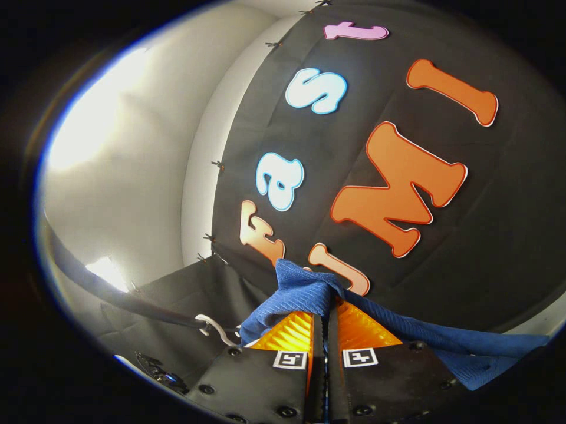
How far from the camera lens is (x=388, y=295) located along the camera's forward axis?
0.568 metres

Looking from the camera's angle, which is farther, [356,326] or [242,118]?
[242,118]

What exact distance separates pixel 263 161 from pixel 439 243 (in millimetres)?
783

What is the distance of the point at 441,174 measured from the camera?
0.392 metres

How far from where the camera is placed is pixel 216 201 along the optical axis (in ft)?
3.342

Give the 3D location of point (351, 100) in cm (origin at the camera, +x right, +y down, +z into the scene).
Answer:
(20.4, -42.7, 49.7)

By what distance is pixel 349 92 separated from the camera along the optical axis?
0.490 meters

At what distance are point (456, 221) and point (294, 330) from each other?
0.598 meters

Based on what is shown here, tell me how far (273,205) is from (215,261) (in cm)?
55.2

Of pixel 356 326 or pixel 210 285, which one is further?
pixel 210 285

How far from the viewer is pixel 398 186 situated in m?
0.485

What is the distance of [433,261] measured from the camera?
45.8 centimetres

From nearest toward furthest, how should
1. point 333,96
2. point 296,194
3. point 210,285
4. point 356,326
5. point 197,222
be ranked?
point 356,326, point 333,96, point 296,194, point 210,285, point 197,222

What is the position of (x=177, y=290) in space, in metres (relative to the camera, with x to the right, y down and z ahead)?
(-0.544, 0.415, 0.751)

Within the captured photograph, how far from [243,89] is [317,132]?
2.059 ft

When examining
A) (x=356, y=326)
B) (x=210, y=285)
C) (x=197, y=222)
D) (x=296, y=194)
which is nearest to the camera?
(x=356, y=326)

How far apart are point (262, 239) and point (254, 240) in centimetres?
4.7

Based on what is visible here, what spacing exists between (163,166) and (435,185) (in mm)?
1463

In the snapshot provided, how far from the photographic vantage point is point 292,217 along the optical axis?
2.501 feet

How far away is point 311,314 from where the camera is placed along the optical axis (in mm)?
104

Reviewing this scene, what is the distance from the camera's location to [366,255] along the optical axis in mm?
597

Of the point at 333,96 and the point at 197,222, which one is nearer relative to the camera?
the point at 333,96

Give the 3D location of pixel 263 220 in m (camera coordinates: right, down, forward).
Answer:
(-0.087, 0.043, 0.849)
